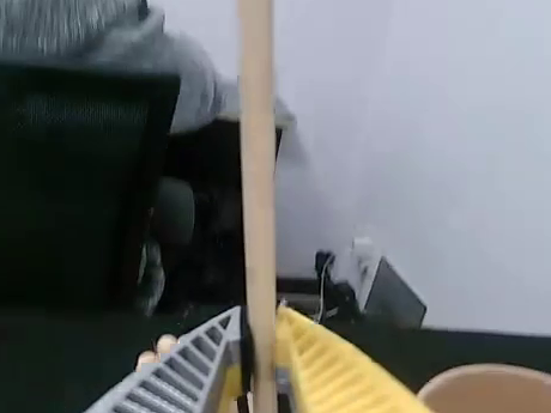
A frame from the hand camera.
**Could you estimate how far the point at (x=550, y=295) is from the camera? No need to be exact.**
0.9m from the camera.

**Could you estimate how far the point at (x=532, y=29) is from the camera? No need to be exact.**
1.0m from the camera.

**Could you estimate how far the point at (x=321, y=42) is from the camera? No need to be exact.**
1.6m from the camera.

**Could you estimate how far the point at (x=374, y=14) is from the camera? No need to be exact.**
1.5m from the camera.

**Could you estimate how far the point at (x=16, y=336) is from the camera? No need to be exact.**
0.4m from the camera.

**Could you estimate how far the point at (x=218, y=0) is from the camera? No need to be exact.**
1.6m from the camera.

**how far away is the point at (x=224, y=26) from the camera in this shot
No need to be exact.**
Its depth is about 1.6m.

**Quick check: how far is the point at (x=218, y=0) from the point at (x=374, y=14)? No need to be exact.**
Somewhere around 0.4m.

